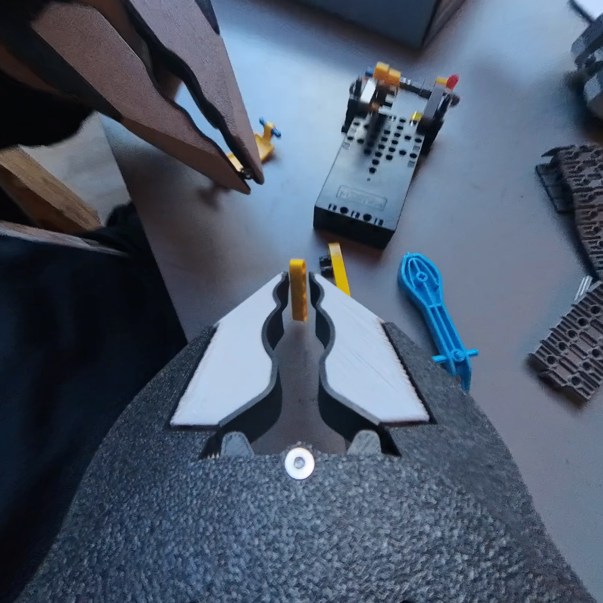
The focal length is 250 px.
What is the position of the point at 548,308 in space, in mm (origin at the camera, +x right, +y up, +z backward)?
(169, -5, -173)

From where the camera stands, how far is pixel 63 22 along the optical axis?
4.09 inches

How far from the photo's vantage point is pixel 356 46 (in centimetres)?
26.5

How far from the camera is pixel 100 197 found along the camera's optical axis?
1.028 m

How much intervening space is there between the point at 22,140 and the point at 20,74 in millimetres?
89

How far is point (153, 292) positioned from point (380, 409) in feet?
0.726

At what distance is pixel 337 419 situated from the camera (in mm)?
72

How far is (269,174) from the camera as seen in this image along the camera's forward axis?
211 millimetres

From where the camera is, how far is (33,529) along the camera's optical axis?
0.129m

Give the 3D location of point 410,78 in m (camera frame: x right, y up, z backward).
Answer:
(0.107, 0.220, -0.249)

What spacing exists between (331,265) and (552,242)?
168 mm

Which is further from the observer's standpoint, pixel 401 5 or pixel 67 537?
pixel 401 5

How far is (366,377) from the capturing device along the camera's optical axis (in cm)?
7.5

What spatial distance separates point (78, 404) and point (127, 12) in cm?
20.1

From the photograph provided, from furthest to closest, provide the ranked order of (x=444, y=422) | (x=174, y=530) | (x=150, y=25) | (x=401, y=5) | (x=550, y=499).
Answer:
(x=401, y=5), (x=550, y=499), (x=150, y=25), (x=444, y=422), (x=174, y=530)

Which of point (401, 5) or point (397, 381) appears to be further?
point (401, 5)

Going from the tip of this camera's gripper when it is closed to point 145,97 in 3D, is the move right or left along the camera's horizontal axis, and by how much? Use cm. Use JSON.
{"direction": "left", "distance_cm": 7.1}

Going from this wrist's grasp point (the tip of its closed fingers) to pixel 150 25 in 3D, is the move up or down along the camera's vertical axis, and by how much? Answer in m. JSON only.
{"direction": "up", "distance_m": 0.105}

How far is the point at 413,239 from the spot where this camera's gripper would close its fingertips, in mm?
99

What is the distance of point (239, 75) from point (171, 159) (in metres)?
0.120

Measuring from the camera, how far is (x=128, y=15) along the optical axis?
113 mm

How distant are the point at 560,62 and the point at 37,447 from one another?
525 mm

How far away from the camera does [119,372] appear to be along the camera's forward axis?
174 mm

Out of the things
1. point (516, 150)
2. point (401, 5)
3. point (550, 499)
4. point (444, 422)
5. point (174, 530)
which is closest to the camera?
point (174, 530)

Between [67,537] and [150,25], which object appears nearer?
[67,537]

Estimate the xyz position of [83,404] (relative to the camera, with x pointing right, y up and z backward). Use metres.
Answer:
(-0.132, -0.062, -0.152)

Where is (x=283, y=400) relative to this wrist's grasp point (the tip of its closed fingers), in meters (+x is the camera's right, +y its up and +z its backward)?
(-0.010, -0.075, -0.002)
